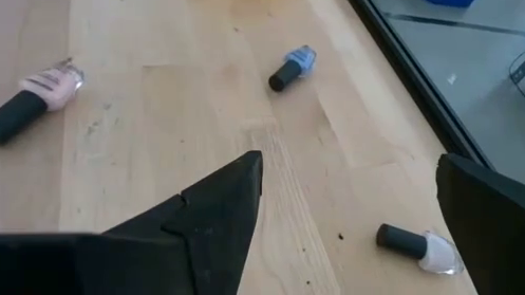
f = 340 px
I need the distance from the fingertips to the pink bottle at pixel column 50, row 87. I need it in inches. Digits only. 7.6
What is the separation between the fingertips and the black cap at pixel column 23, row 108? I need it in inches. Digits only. 7.6
